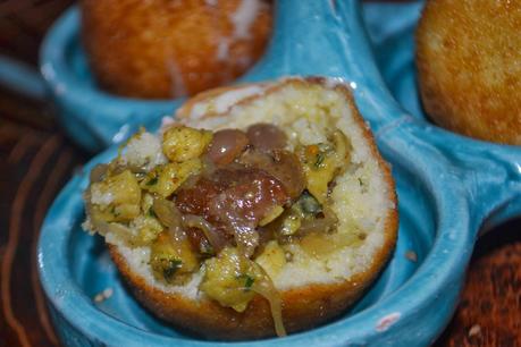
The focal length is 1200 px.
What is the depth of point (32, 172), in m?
0.355
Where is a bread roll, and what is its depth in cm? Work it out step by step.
Position in the image: (290, 257)
Opposite edges: (181, 328), (362, 119)
Size in pixels = sqrt((362 - 181)^2 + (328 - 119)^2) = 276 px
Actual size ≈ 6.3 cm
Depth = focal length * actual size / size in pixels = 1200 * 6.3 / 276 = 27.4 cm
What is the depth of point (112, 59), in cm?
34.7
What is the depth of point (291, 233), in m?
0.266
